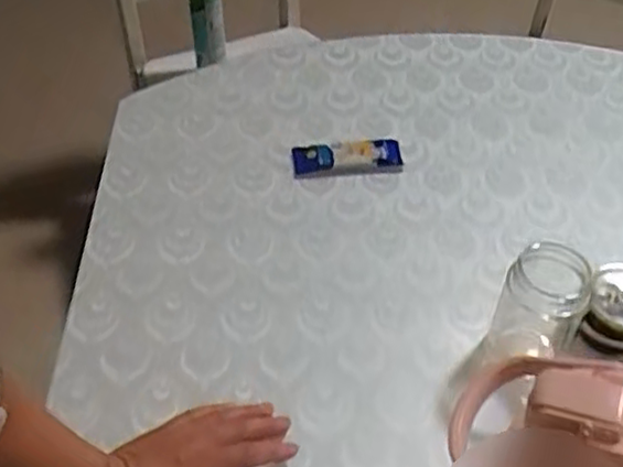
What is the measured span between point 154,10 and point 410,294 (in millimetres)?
949

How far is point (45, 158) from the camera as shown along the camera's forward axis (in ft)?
5.673

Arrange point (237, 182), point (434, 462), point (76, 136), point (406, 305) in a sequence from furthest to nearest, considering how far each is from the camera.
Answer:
1. point (76, 136)
2. point (237, 182)
3. point (406, 305)
4. point (434, 462)

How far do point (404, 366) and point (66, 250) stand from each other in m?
1.222

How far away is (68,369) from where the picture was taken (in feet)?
2.246

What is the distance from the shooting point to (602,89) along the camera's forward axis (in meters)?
0.913

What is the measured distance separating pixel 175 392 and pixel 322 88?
449 millimetres

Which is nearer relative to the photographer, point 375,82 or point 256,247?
point 256,247

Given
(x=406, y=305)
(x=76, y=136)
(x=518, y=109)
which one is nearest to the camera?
(x=406, y=305)

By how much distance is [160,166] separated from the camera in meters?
0.850

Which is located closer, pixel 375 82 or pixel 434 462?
pixel 434 462

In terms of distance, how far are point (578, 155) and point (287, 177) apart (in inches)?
13.15

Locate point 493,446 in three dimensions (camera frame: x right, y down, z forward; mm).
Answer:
(106, 125, 445)

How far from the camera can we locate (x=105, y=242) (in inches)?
30.97

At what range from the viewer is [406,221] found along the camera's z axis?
805mm

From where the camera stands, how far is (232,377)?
2.178 ft

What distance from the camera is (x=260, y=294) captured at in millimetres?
741

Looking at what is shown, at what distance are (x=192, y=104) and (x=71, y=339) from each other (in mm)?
331

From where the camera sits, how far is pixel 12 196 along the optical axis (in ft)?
5.762

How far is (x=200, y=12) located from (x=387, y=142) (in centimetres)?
68.9

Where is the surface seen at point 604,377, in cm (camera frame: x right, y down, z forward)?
(16.1, 7.9, 41.8)

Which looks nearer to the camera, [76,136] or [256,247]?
[256,247]

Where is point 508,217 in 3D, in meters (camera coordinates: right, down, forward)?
(0.211, -0.017, 0.816)
